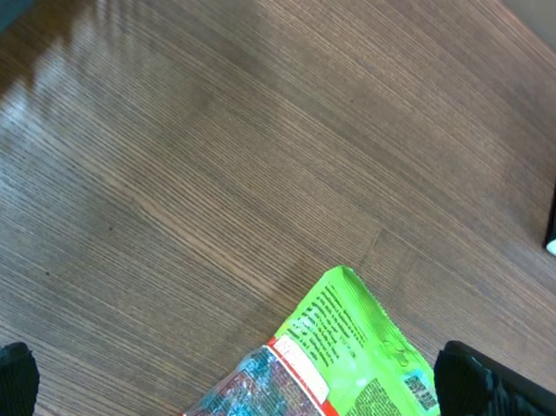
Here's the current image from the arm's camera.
- the green snack packet at (x=349, y=369) forward distance from tips along the approach axis: 12.5 centimeters
- the green snack packet at (x=349, y=369) horizontal side vs hand: right
